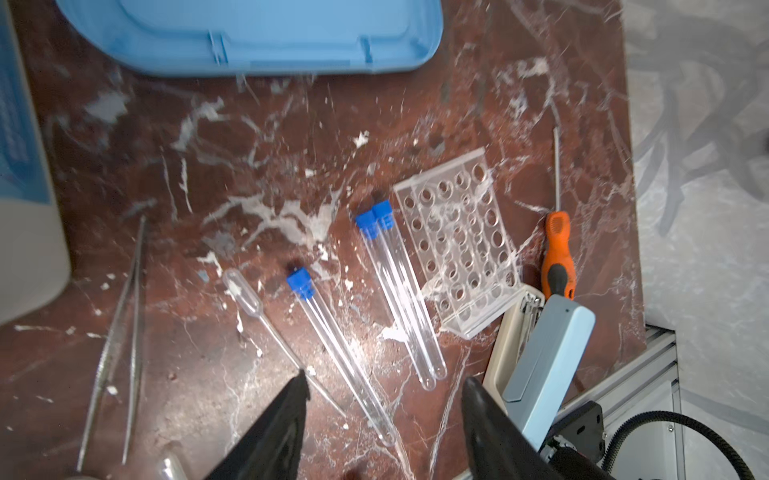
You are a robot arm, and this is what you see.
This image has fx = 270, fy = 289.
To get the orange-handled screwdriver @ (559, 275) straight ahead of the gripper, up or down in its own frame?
You'd move down.
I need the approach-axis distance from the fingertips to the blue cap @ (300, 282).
10.1 cm from the fingertips.
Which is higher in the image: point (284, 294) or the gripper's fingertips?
In the image, point (284, 294) appears higher than the gripper's fingertips.
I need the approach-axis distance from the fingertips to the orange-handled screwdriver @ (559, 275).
17.6 cm from the fingertips.
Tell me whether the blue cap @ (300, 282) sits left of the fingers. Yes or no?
Yes.
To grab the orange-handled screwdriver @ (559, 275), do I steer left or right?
Confirmed: right.
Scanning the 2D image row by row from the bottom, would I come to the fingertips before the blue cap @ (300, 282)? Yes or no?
Yes.
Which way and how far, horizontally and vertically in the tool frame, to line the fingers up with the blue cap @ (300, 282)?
Go 5.8 cm to the left and 2.6 cm down.
